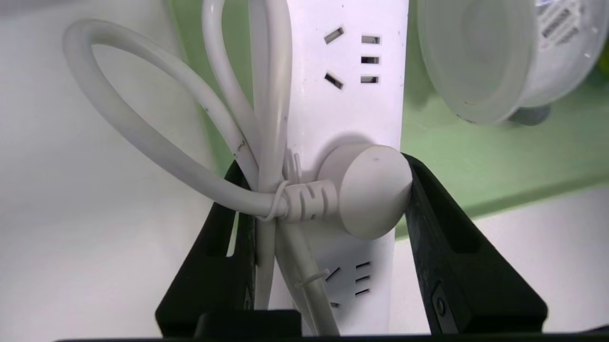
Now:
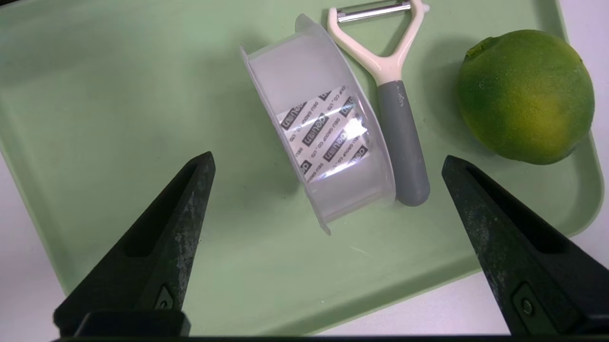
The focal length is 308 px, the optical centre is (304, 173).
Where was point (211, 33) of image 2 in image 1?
out of view
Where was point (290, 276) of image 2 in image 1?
hidden
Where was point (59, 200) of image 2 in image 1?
[216, 86]
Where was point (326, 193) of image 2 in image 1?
[535, 63]
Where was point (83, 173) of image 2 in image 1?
[240, 63]
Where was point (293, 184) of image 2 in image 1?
[425, 95]
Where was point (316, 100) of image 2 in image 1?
out of view
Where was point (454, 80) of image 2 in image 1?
hidden
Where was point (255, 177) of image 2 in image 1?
hidden
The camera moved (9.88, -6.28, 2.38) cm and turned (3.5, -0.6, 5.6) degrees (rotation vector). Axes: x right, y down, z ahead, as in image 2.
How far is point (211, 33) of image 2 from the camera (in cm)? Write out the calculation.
Match in image 1: out of view, so can't triangulate
Depth by eye ≈ 20.7 cm
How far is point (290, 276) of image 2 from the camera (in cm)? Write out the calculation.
Match in image 1: hidden, so can't triangulate
Depth by eye ≈ 22.3 cm
